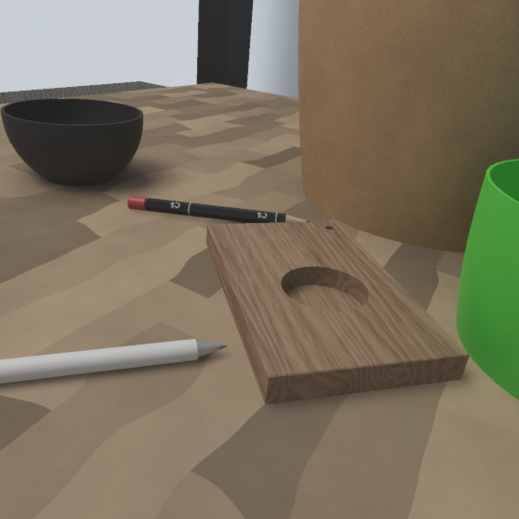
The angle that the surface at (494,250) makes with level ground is 87°.
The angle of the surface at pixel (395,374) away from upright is 0°.
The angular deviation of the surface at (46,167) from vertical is 32°.
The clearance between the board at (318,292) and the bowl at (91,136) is 12 centimetres.
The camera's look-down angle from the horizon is 27°.
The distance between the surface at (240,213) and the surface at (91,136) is 12 centimetres.
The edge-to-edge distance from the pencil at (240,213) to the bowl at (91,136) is 4 centimetres.
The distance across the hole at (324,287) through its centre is 4 centimetres.
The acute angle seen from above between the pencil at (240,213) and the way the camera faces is 88°.
